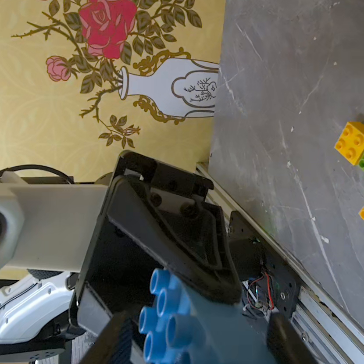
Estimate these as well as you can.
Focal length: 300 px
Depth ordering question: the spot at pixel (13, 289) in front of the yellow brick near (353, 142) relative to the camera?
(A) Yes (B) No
B

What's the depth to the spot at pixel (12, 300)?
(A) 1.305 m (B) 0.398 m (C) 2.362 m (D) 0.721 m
B

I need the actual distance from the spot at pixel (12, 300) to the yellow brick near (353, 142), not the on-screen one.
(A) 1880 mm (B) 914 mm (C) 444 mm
C

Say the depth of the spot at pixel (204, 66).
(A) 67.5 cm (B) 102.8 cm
A

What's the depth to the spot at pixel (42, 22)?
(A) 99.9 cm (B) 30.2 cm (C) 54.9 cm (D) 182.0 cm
C

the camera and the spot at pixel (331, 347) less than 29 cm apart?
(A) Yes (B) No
B

